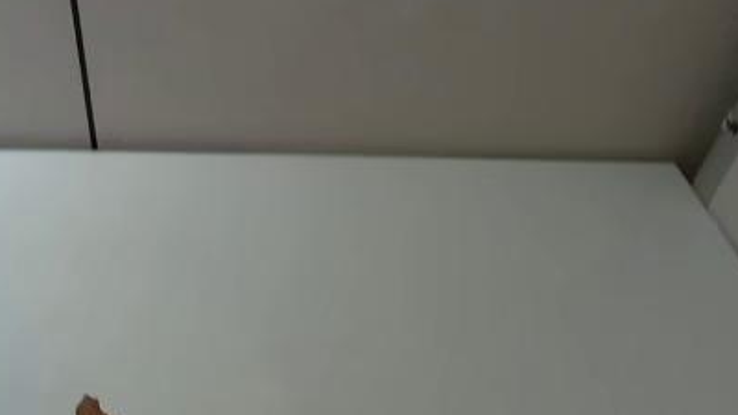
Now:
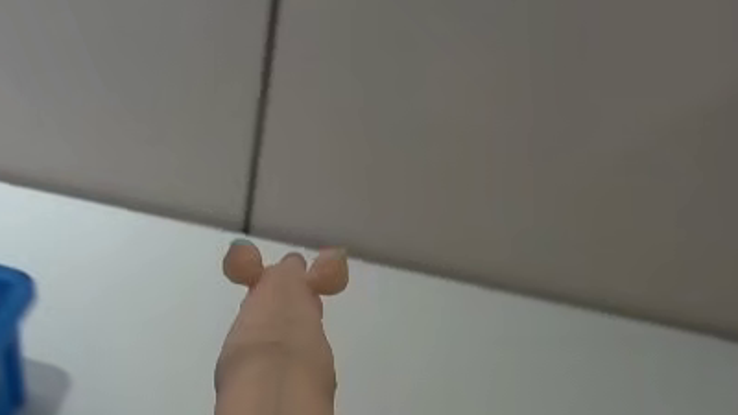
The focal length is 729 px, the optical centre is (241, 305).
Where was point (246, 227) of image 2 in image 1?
[93, 143]
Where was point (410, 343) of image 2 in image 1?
[269, 226]
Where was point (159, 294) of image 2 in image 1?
[16, 229]
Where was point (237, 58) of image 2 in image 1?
out of view
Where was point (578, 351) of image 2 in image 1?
[426, 200]
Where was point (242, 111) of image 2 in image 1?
[57, 26]
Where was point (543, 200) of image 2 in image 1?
[369, 61]
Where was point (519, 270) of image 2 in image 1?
[363, 133]
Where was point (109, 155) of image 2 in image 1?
out of view
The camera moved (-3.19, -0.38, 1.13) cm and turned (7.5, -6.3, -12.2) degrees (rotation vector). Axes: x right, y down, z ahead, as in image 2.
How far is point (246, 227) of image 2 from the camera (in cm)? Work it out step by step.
Same point in image 1: (93, 143)
Lens distortion: small
Corrected for the turn = (93, 143) rotated by (-7.5, 6.3, 12.2) degrees = (203, 224)
Parallax in x = 203 − 246 = -43 px
Pixels from centre = 203 − 241 = -38 px
Depth = (focal length × move right − pixels from centre × move ahead) ÷ parallax = (729 × (-3.19) − (-38) × 1.13) ÷ (-43) = (-2325.51 − (-42.94)) ÷ (-43) = -2282.57 ÷ (-43) = 53.1 cm
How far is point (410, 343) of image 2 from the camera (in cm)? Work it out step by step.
Same point in image 1: (269, 226)
Lens distortion: small
Corrected for the turn = (269, 226) rotated by (-7.5, 6.3, 12.2) degrees = (355, 337)
Parallax in x = 355 − 410 = -55 px
Pixels from centre = 355 − 241 = 114 px
Depth = (focal length × move right − pixels from centre × move ahead) ÷ parallax = (729 × (-3.19) − 114 × 1.13) ÷ (-55) = (-2325.51 − 128.82) ÷ (-55) = -2454.33 ÷ (-55) = 44.6 cm
